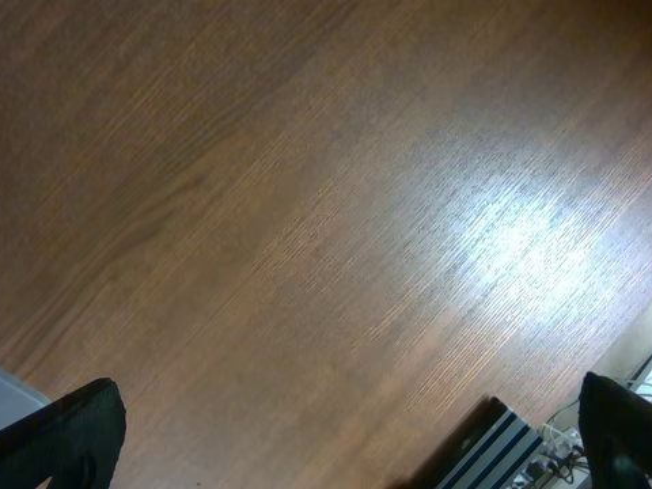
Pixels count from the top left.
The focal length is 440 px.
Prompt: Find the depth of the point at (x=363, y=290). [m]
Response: 0.363 m

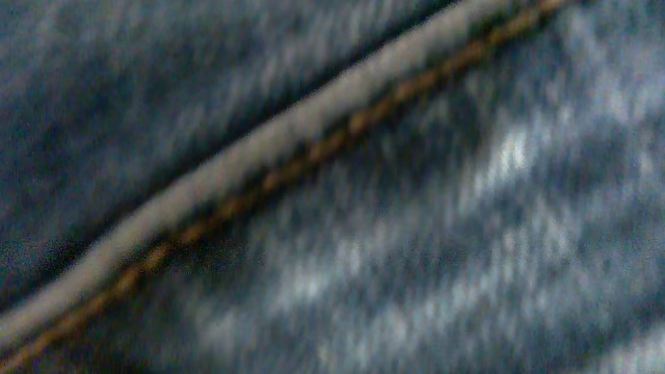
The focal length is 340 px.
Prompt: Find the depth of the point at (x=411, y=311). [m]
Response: 0.085 m

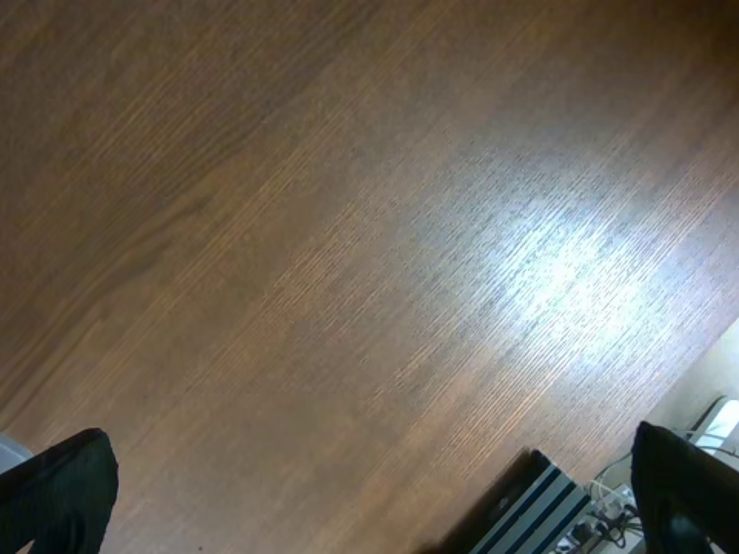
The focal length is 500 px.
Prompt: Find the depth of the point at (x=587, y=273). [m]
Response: 0.391 m

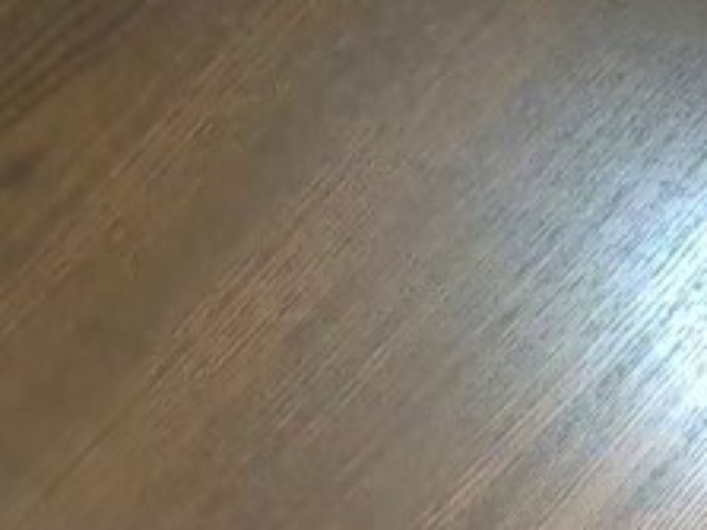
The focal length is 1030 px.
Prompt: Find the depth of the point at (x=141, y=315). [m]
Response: 0.341 m

